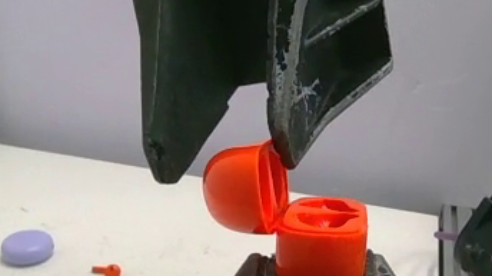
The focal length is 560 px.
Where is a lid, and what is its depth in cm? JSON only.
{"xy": [246, 188], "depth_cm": 12.3}
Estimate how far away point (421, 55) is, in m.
0.722
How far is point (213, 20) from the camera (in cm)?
19.3
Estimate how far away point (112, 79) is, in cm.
80.8
